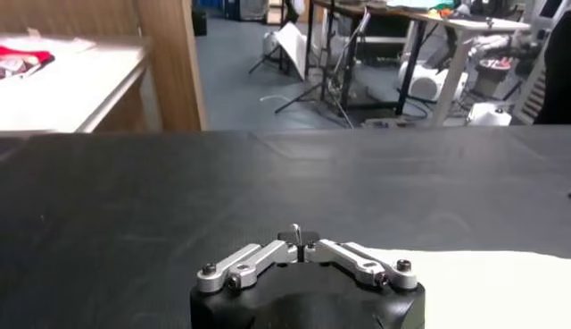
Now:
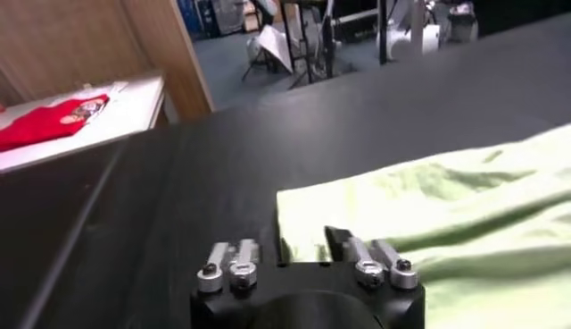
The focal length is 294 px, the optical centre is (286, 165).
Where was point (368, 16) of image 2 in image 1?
[393, 43]
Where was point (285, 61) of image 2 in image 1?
[299, 65]
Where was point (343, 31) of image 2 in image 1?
[365, 51]
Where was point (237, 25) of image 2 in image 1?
[259, 14]
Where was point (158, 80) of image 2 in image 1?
[137, 51]
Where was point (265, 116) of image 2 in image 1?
[266, 171]
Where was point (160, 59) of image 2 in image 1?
[152, 25]
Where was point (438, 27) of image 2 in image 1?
[466, 75]
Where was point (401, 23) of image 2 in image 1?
[428, 60]
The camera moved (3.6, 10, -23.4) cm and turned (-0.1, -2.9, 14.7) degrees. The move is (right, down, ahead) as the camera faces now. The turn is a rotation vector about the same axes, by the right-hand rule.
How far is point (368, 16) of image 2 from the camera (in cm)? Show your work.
Match in image 1: (393, 43)
Lens distortion: small
Corrected for the turn = (393, 43) rotated by (0.1, 2.9, -14.7) degrees = (375, 15)
Disparity in x = 375 - 368 = 7 px, too small to triangulate
Depth ≈ 372.9 cm
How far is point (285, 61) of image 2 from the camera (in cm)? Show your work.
Match in image 1: (299, 65)
Lens distortion: small
Corrected for the turn = (299, 65) rotated by (0.1, 2.9, -14.7) degrees = (288, 62)
Disparity in x = 288 - 285 = 3 px, too small to triangulate
Depth ≈ 318.4 cm
